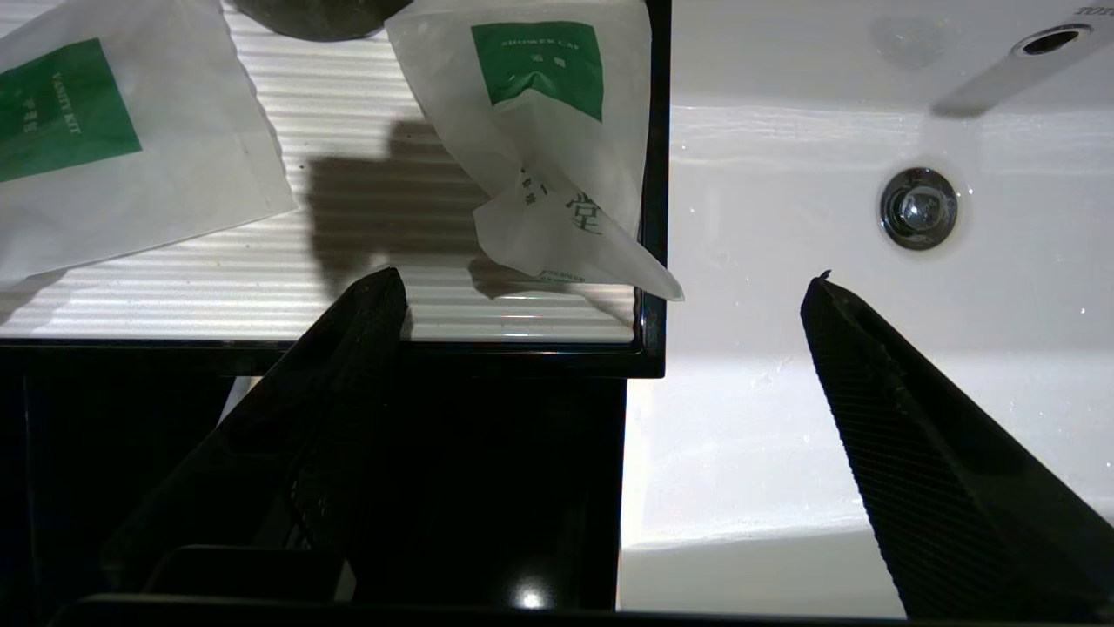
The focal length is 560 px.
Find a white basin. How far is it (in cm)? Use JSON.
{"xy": [814, 79], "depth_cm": 32.1}
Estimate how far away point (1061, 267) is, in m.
0.401
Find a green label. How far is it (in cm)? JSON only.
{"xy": [67, 129], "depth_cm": 12.2}
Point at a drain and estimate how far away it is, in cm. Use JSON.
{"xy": [918, 197], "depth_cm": 39.3}
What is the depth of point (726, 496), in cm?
36.4
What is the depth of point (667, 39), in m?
0.165
